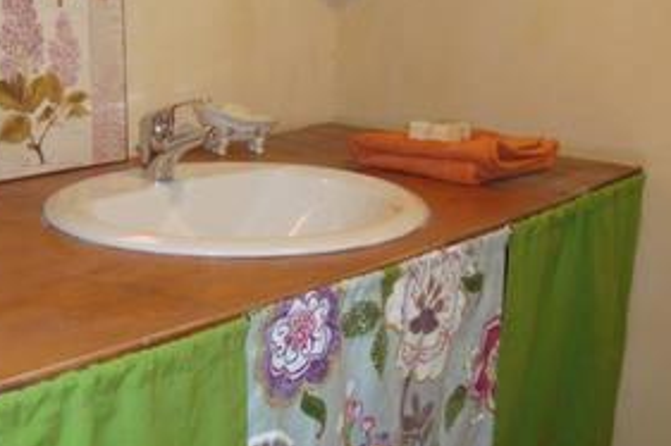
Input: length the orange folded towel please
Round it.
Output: 1 foot.
